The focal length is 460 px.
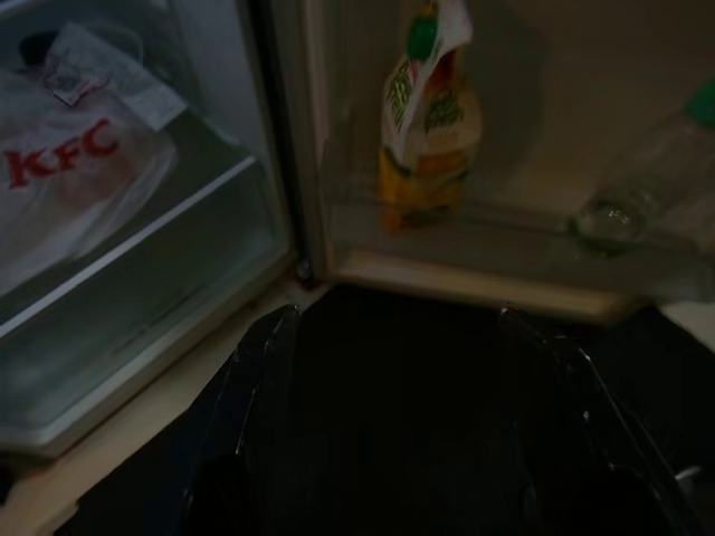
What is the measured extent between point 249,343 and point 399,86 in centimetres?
25.9

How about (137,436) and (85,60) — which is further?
(137,436)

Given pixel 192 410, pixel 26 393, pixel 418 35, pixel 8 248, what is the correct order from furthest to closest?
pixel 26 393 > pixel 8 248 > pixel 418 35 > pixel 192 410

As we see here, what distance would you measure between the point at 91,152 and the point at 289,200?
8.07 inches

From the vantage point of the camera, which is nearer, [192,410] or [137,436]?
[192,410]

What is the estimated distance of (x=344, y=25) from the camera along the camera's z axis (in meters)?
0.31

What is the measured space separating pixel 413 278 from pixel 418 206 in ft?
0.70

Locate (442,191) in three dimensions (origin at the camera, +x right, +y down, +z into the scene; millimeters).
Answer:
(64, -60, 353)

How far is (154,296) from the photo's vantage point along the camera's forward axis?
0.50 metres

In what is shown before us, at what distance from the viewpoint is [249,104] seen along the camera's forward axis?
39.8 cm

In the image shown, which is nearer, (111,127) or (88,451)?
(111,127)

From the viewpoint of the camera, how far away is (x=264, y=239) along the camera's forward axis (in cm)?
59.1

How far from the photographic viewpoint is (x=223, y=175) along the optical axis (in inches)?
18.25

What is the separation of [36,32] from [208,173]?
185 mm

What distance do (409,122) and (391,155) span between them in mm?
42

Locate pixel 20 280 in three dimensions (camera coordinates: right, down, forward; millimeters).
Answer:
(-296, 11, 392)

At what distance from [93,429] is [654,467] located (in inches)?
25.13

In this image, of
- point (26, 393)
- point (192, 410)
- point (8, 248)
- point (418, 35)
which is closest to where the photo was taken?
point (192, 410)

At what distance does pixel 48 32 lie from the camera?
0.41 meters

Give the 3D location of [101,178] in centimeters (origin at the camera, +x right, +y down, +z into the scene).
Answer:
(-23.3, -8.1, 40.5)

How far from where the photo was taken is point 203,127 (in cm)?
47.9

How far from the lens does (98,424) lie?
0.56 meters

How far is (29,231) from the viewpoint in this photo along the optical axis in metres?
0.38
